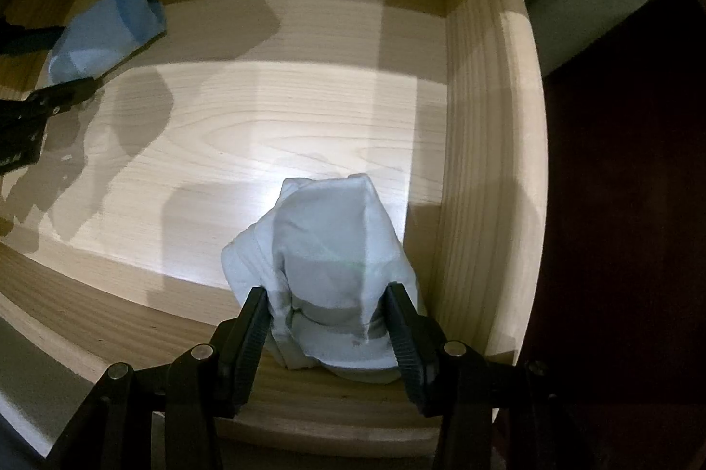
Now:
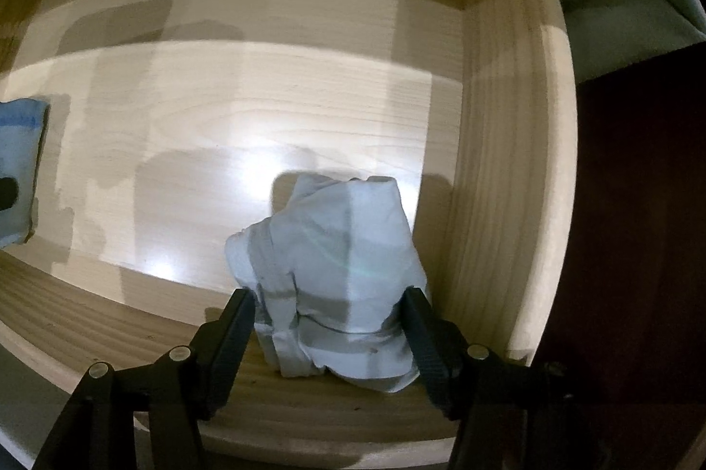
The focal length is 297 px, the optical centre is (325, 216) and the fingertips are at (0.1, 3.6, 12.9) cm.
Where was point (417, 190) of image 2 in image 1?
[407, 189]
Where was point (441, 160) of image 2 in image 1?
[429, 159]
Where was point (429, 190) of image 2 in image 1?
[419, 189]
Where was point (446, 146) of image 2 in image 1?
[434, 145]
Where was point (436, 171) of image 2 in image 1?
[424, 169]
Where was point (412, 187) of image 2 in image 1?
[402, 186]
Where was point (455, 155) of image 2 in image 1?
[443, 153]
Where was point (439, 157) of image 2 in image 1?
[427, 156]
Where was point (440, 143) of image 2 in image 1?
[428, 143]
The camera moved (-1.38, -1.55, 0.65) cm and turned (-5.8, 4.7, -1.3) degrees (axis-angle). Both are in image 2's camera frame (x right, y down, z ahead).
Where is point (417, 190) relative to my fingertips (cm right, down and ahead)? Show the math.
Match in image 1: (407, 189)
Lens distortion: small
Without the rotation = (407, 189) rotated by (5.8, -4.7, 1.3) degrees = (383, 161)
Parallax in x = 383 − 417 = -34 px
Pixels from centre = 383 − 325 = 58 px
Depth = (focal length × move right − pixels from centre × move ahead) ÷ parallax = (297 × (-1.38) − 58 × 0.65) ÷ (-34) = (-409.86 − 37.7) ÷ (-34) = -447.56 ÷ (-34) = 13.2 cm
Right of the camera ≈ 4.3 cm
Down from the camera ≈ -1.2 cm
From the fingertips = (right, down, depth) − fingertips = (4.3, -1.2, 13.2) − (0.1, 3.6, 12.9) = (4.2, -4.8, 0.3) cm
Between the fingers? no
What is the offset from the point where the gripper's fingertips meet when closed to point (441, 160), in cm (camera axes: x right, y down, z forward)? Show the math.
Match in image 1: (429, 159)
Lens distortion: small
Without the rotation = (429, 159) rotated by (5.8, -4.7, 1.3) degrees = (406, 131)
Parallax in x = 406 − 441 = -35 px
Pixels from centre = 406 − 325 = 81 px
Depth = (focal length × move right − pixels from centre × move ahead) ÷ parallax = (297 × (-1.38) − 81 × 0.65) ÷ (-35) = (-409.86 − 52.65) ÷ (-35) = -462.51 ÷ (-35) = 13.2 cm
Right of the camera ≈ 5.5 cm
Down from the camera ≈ -2.7 cm
From the fingertips = (right, down, depth) − fingertips = (5.5, -2.7, 13.2) − (0.1, 3.6, 12.9) = (5.4, -6.3, 0.3) cm
Between the fingers? no
